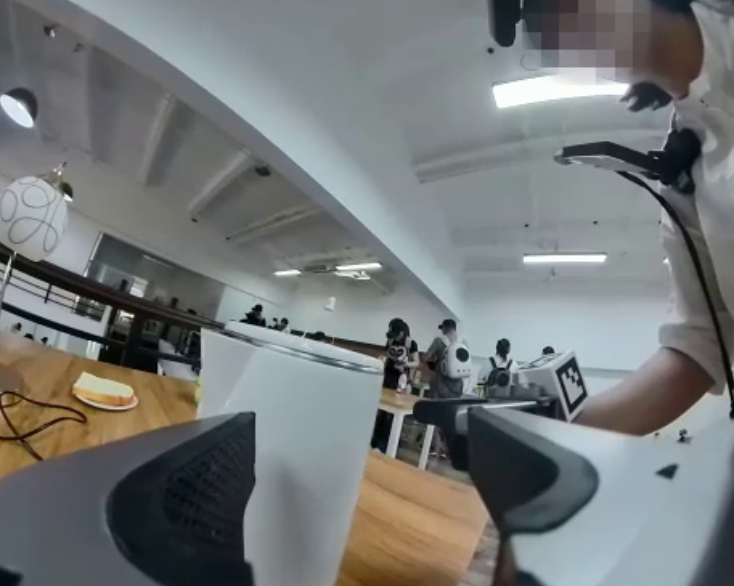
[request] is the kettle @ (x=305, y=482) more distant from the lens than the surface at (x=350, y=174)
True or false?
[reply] false
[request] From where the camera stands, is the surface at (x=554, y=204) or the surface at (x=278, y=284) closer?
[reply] the surface at (x=554, y=204)
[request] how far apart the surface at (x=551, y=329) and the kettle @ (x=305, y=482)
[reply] 5.20 meters
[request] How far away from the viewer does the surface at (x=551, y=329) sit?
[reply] 3.93 meters
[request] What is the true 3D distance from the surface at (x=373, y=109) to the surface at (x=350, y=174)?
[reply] 0.99 meters
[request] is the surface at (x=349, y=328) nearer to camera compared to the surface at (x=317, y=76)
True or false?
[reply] false
